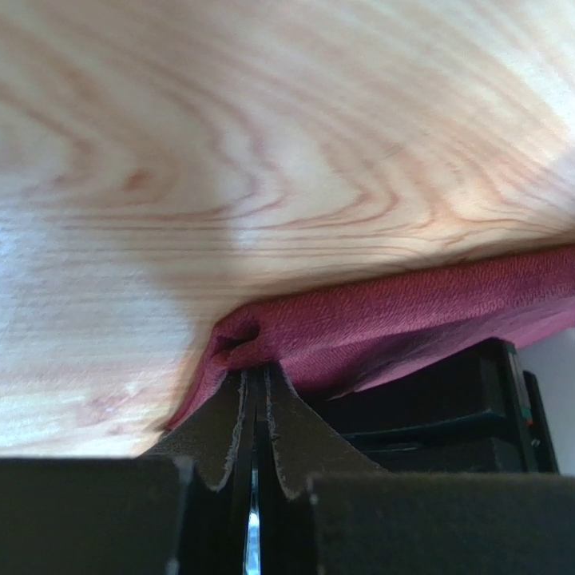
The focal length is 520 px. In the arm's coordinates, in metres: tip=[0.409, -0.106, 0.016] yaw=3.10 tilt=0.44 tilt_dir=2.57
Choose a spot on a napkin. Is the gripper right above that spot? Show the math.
Napkin: at (473, 305)
Where the gripper would land: (249, 342)
Gap right in the picture ≈ 0.063 m
Gap up in the picture ≈ 0.008 m
Picture right, in the arm's axes = (cos(yaw), sin(yaw)) = (cos(3.10), sin(3.10)) = (-0.999, 0.042)
Picture up, in the arm's axes = (-sin(yaw), cos(yaw)) = (-0.042, -0.999)
Move = gap right × picture right + gap up × picture up = 0.063 × (-0.999, 0.042) + 0.008 × (-0.042, -0.999) = (-0.063, -0.005) m
Goal = tip + move = (0.409, -0.106) + (-0.063, -0.005) = (0.346, -0.111) m
Length of the move = √((-0.063)² + (-0.005)²) = 0.063 m
Lined up (within 0.02 m)? 0.063 ≥ 0.02, so no
